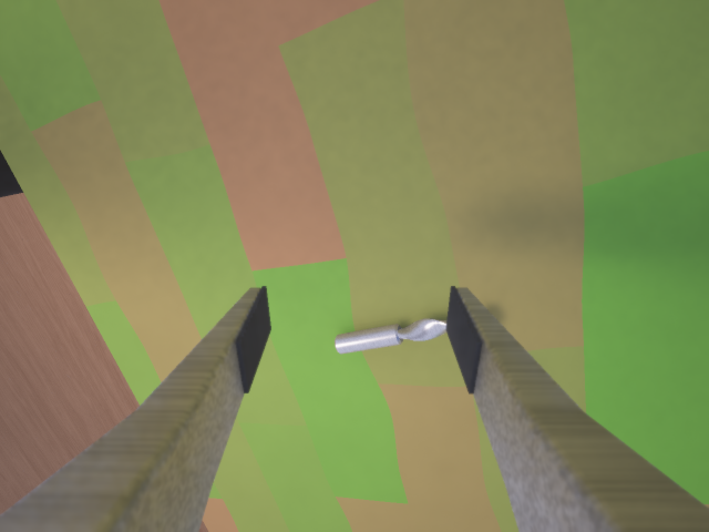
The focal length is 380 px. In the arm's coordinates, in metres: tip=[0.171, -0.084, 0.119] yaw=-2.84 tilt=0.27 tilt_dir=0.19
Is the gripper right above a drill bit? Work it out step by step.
Drill bit: pixel (389, 336)
Where the gripper would land: (396, 237)
Gap right in the picture ≈ 0.000 m
Gap up in the picture ≈ -0.049 m
Picture right, in the arm's axes = (cos(yaw), sin(yaw)) = (cos(-2.84), sin(-2.84)) = (-0.955, -0.297)
Picture up, in the arm's axes = (-sin(yaw), cos(yaw)) = (0.297, -0.955)
Move = gap right × picture right + gap up × picture up = 0.000 × (-0.955, -0.297) + (-0.049) × (0.297, -0.955) = (-0.015, 0.047) m
Target = tip + move = (0.171, -0.084) + (-0.015, 0.047) = (0.156, -0.037) m
Distance to move = √((-0.015)² + 0.047²) = 0.049 m
Lined up (within 0.02 m)? 0.049 ≥ 0.02, so no
